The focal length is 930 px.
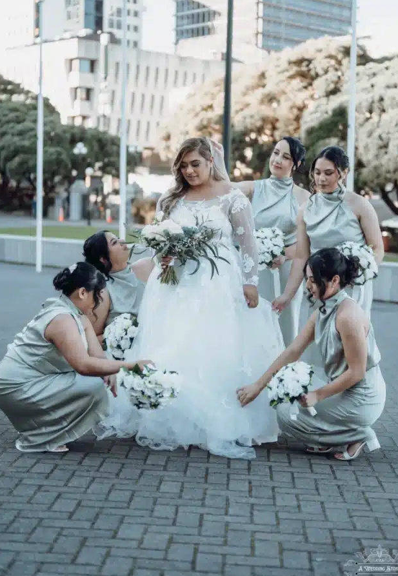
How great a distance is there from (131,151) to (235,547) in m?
73.9

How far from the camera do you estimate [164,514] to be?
502 cm

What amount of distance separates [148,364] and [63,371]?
2.10 ft

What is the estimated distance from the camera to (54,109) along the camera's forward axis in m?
79.4

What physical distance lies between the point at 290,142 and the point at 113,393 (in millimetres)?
2711

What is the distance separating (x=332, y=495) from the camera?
5446mm

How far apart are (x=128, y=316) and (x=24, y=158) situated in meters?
62.0

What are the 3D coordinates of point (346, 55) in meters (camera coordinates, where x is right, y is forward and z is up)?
(6.69, 42.00, 10.55)

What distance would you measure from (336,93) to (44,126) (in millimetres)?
34725

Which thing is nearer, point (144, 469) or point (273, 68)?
point (144, 469)

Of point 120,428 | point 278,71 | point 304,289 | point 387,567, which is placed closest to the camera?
point 387,567

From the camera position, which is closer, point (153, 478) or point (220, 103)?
point (153, 478)

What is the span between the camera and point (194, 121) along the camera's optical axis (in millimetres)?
51577

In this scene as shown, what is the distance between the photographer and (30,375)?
6172 millimetres

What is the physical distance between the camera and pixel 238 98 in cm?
4792

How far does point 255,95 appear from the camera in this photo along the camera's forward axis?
46615mm

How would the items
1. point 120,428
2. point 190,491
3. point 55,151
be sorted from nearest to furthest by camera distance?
point 190,491 → point 120,428 → point 55,151

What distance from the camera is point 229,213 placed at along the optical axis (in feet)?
22.0

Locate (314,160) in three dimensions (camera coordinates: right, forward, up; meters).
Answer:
(0.88, 7.08, 0.97)

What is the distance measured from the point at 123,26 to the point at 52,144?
47.2 meters

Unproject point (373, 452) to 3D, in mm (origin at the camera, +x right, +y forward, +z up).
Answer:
(1228, 6553, -1160)

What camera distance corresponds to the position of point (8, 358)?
20.6ft

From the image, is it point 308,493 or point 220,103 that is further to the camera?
point 220,103
